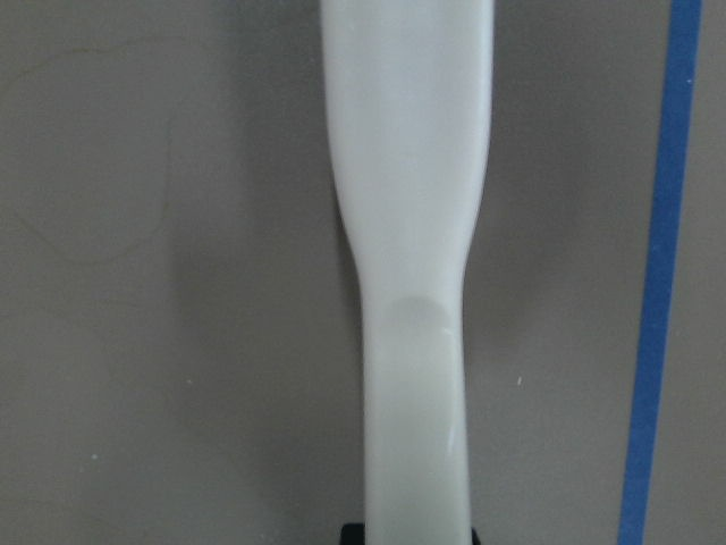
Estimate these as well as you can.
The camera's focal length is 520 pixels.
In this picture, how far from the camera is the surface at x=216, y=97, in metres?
Its depth is about 0.17 metres.
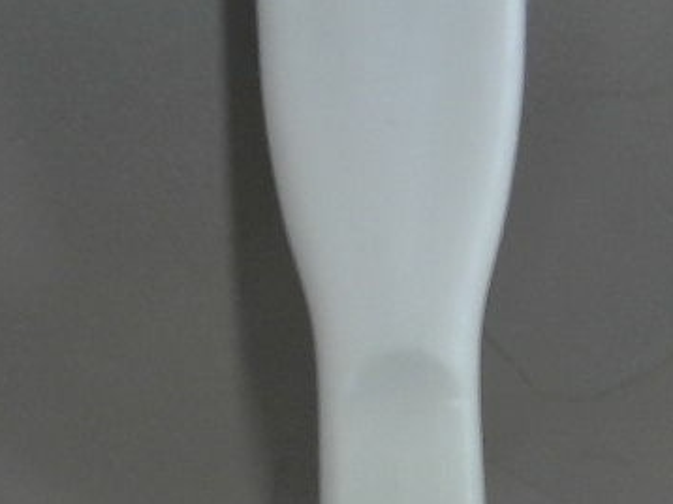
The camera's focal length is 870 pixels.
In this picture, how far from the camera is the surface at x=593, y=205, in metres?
Its depth is about 0.20 metres.
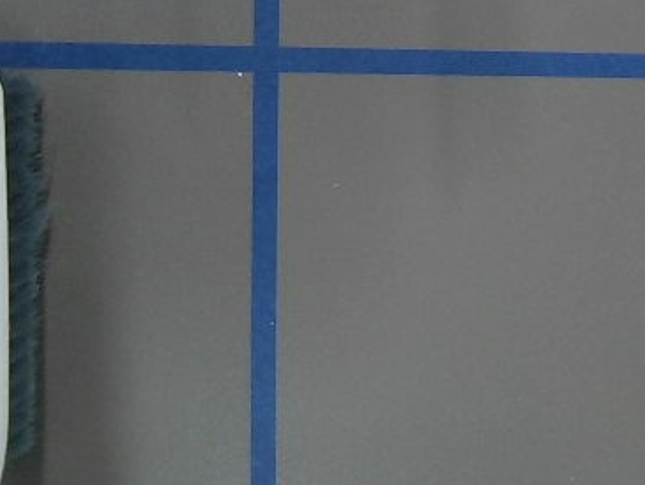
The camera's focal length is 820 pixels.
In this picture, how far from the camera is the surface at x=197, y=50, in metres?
Its depth is about 0.31 metres.
